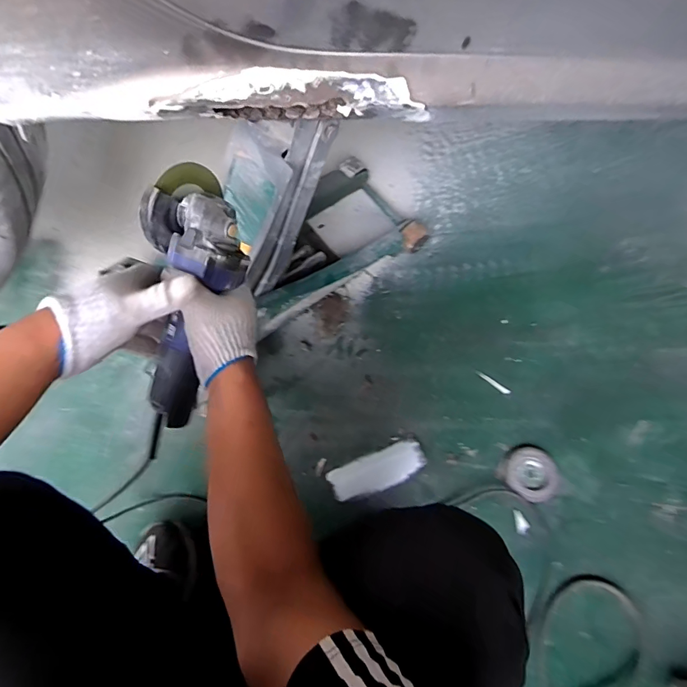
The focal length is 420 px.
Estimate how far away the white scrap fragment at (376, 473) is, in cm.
78.1
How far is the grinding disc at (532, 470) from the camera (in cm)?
78.4
